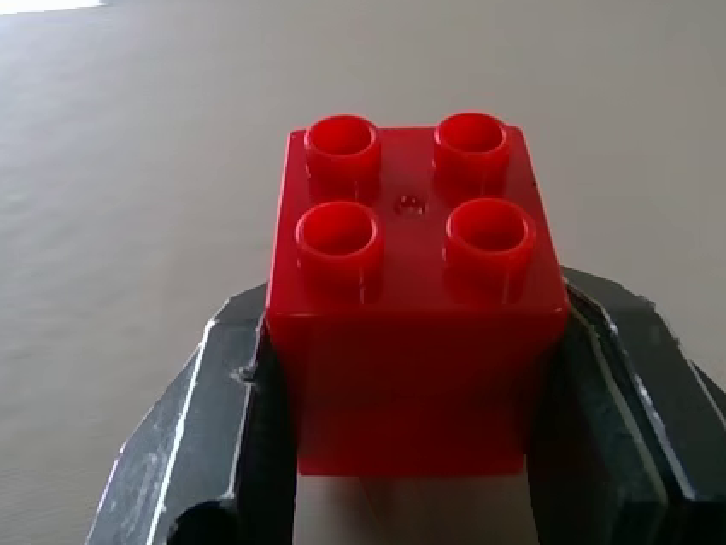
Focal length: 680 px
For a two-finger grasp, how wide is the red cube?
About 3.1 cm.

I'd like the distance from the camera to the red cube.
About 7.2 cm.

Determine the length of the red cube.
About 4.6 cm.

